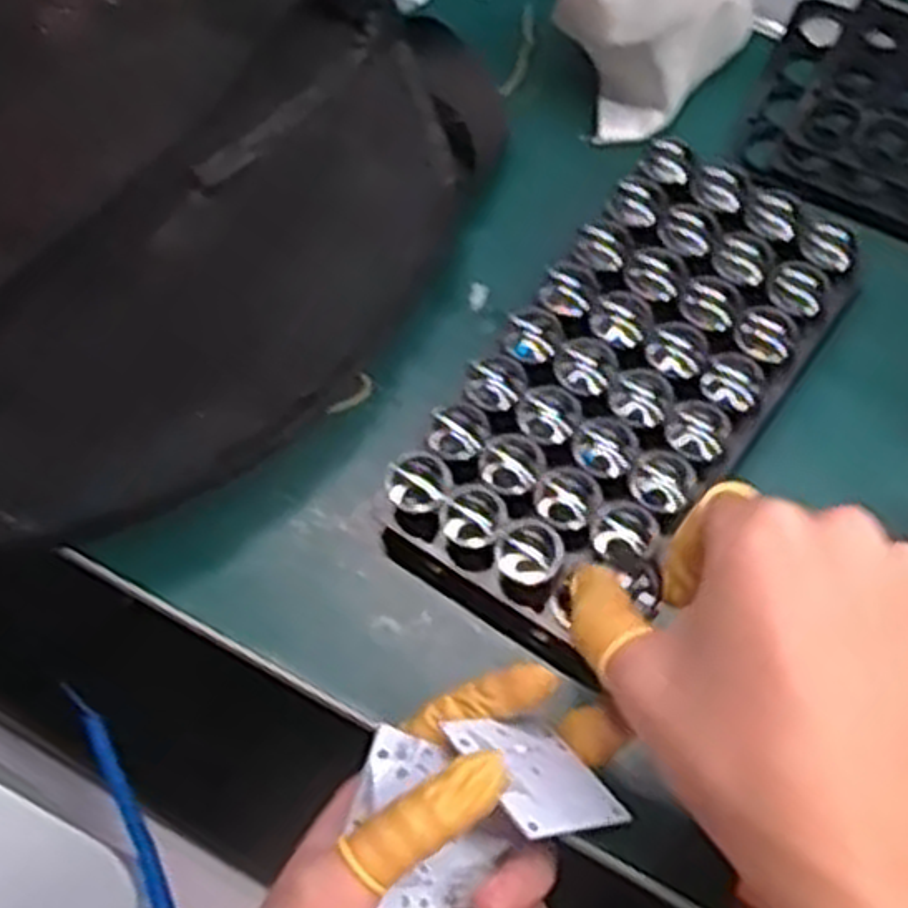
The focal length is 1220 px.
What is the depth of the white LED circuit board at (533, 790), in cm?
35.4
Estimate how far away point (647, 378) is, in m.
0.428
